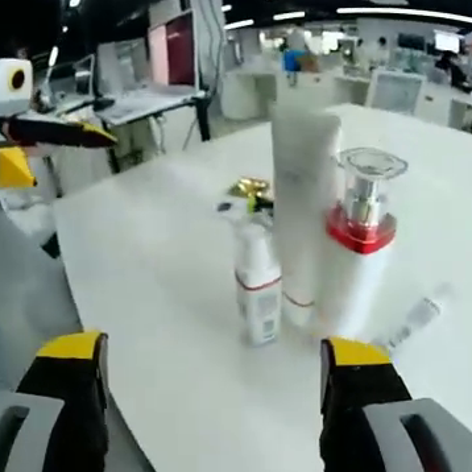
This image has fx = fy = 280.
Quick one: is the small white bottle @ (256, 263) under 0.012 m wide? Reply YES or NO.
NO

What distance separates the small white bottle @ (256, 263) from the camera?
17.3 cm

